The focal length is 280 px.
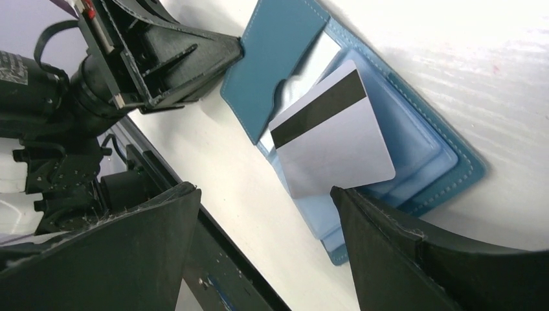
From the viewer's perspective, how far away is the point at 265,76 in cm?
18.9

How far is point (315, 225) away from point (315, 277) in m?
0.057

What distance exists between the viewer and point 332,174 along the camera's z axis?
149mm

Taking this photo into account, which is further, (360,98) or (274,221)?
(274,221)

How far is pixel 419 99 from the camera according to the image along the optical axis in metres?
0.123

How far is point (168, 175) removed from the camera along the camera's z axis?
39.0 cm

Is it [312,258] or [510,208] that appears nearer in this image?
[510,208]

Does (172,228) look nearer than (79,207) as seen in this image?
Yes

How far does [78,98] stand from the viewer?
251mm

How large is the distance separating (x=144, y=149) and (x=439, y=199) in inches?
17.06

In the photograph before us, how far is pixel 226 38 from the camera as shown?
0.199 metres

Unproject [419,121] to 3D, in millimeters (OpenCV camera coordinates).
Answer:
(65, -14, 123)

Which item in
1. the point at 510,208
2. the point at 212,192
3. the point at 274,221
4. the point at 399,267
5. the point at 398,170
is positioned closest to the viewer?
the point at 399,267

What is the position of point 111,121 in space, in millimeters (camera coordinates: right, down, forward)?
(-162, -33, 278)

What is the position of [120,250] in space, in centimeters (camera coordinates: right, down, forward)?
(-4.0, 2.5, 7.2)

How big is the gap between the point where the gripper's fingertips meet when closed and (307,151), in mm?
32

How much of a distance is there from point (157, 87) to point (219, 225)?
0.535 ft

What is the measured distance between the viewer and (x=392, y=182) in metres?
0.136

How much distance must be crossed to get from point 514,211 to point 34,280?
0.149 m

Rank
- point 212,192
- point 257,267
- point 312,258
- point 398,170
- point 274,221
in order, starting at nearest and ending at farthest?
point 398,170, point 312,258, point 274,221, point 257,267, point 212,192

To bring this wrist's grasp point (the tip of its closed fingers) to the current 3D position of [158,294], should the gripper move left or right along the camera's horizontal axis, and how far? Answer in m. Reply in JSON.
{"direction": "left", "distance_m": 0.037}

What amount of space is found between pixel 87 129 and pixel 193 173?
4.56 inches

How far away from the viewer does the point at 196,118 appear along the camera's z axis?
29.5 cm

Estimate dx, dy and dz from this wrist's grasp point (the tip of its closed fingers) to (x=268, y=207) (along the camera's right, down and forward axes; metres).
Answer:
(-0.001, 0.025, 0.078)

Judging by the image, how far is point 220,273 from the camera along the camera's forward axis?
1.018 feet

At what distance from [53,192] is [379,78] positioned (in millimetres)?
373

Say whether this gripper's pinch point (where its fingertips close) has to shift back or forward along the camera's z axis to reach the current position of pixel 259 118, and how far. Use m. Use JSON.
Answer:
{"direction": "forward", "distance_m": 0.051}
